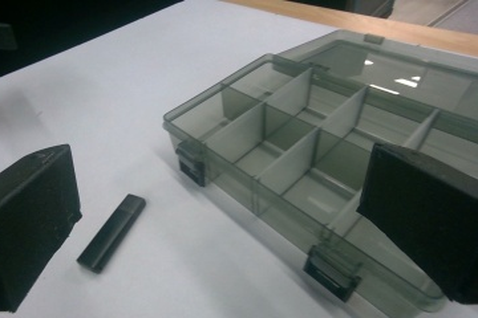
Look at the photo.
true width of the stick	1.7 cm
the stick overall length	5.9 cm
